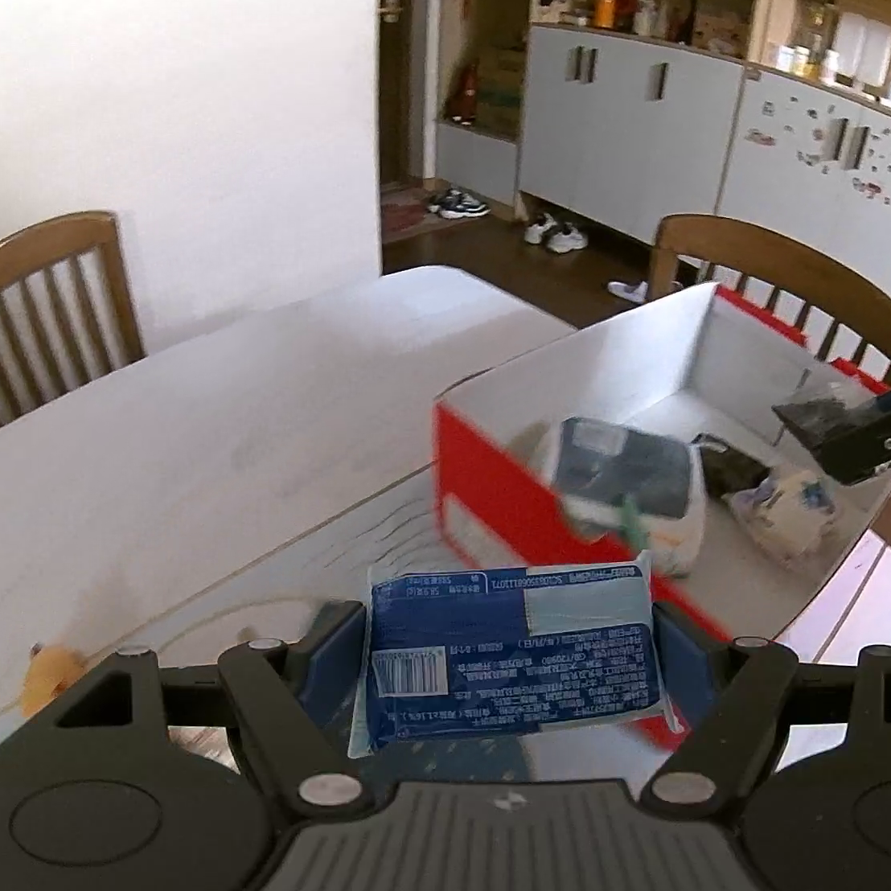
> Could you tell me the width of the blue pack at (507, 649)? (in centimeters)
3.7 centimeters.
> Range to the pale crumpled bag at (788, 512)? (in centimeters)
35.5 centimeters.
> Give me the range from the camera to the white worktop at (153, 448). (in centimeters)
42.3 centimeters.
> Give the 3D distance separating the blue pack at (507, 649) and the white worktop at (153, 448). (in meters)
0.415 meters.
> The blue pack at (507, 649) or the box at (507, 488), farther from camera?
The box.
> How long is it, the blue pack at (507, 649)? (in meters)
0.064 meters.
